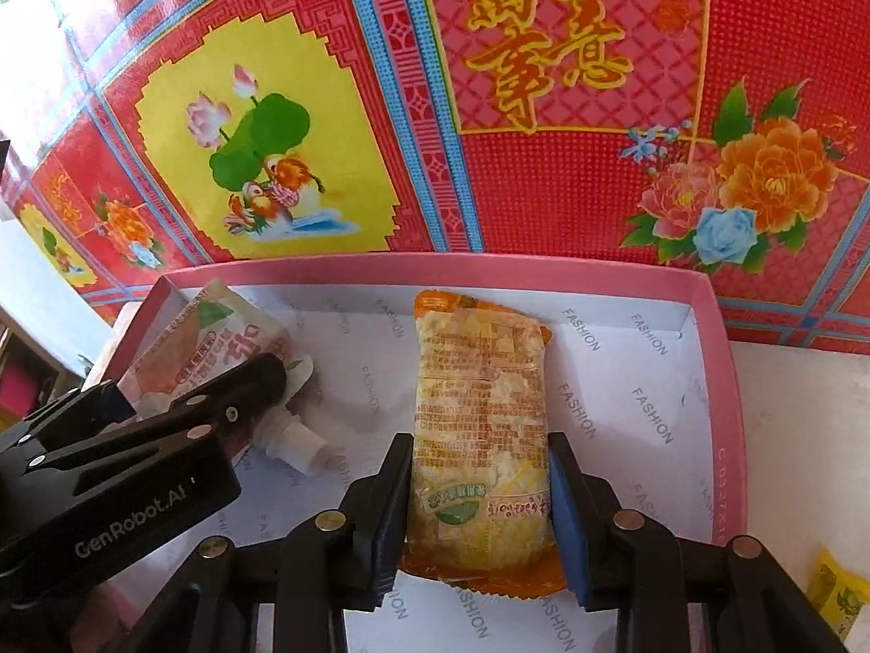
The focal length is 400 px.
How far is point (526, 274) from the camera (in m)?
0.138
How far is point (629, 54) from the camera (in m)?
0.072
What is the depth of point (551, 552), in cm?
9.3
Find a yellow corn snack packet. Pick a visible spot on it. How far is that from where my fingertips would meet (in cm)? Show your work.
Where the fingertips would meet: at (486, 451), depth ~ 12.9 cm
Yellow corn snack packet: at (480, 502), depth ~ 9.6 cm
Ahead = object depth - fingertip depth = 9.6 - 12.9 = -3.3 cm
Right of the fingertips ~ -0.2 cm
Down from the fingertips ~ 0.4 cm
Total distance = sqrt(ahead**2 + right**2 + down**2) = sqrt((-3.3)**2 + (-0.2)**2 + 0.4**2) = 3.3 cm
